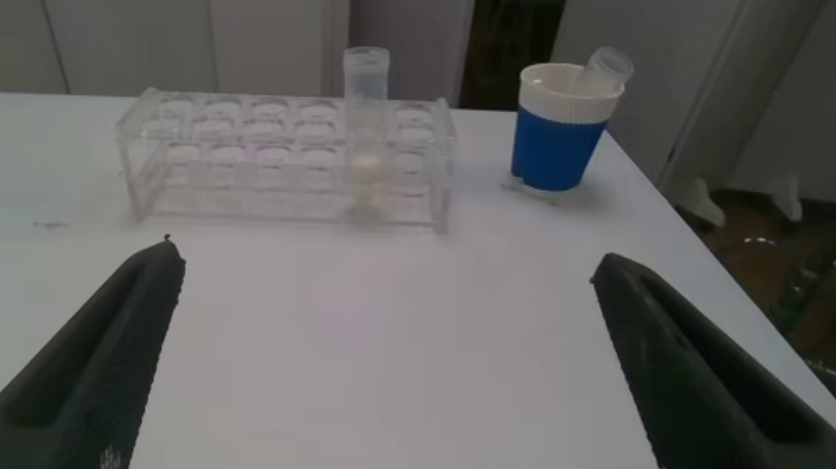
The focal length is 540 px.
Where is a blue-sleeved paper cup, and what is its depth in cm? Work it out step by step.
Position in the image: (564, 109)
Opposite edges: (525, 188), (579, 66)
Size in pixels = sqrt((579 - 525)^2 + (188 - 66)^2) = 133 px
True size: about 10.6 cm
Distance = focal length * true size / size in pixels = 540 * 10.6 / 133 = 43.0 cm
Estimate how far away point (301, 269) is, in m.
0.373
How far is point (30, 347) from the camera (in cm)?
31.0
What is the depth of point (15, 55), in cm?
130.0
